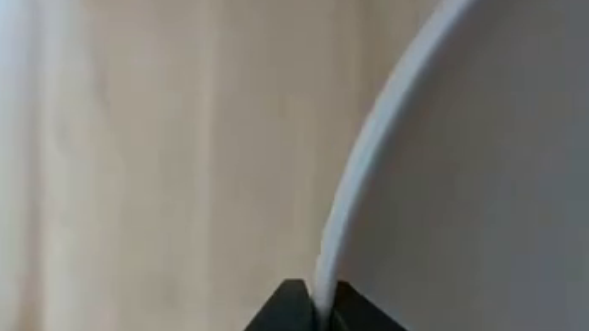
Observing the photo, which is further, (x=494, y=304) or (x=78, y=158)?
(x=78, y=158)

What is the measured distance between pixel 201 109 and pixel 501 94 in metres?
0.15

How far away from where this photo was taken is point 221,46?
9.08 inches

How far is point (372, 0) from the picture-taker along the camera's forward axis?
0.704ft

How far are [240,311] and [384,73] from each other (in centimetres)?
11.7

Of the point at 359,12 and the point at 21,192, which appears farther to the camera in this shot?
the point at 21,192

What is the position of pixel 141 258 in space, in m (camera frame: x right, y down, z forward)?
(-0.070, 0.043, 0.247)

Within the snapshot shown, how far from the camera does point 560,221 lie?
0.12 m

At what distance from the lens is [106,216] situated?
25.0 cm

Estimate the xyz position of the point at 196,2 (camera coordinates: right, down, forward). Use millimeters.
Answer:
(-41, -67, 232)

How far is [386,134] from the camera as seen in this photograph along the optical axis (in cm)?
10.1

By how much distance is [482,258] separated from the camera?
120mm

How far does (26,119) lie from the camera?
0.26 metres

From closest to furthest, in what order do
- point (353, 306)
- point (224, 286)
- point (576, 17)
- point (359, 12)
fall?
point (353, 306) < point (576, 17) < point (359, 12) < point (224, 286)

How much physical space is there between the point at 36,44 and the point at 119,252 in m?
0.10

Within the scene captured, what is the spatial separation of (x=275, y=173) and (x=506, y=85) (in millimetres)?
127

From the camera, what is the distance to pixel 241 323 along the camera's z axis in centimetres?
23.7

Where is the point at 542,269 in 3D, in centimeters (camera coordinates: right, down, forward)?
(5.6, 2.4, 12.5)

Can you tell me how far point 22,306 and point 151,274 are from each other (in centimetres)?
7.8

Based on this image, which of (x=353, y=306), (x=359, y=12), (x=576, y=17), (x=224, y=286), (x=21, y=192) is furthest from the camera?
(x=21, y=192)

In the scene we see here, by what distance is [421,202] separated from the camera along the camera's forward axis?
0.11 meters

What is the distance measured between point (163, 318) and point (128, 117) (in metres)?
0.09

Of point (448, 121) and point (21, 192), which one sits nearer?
point (448, 121)
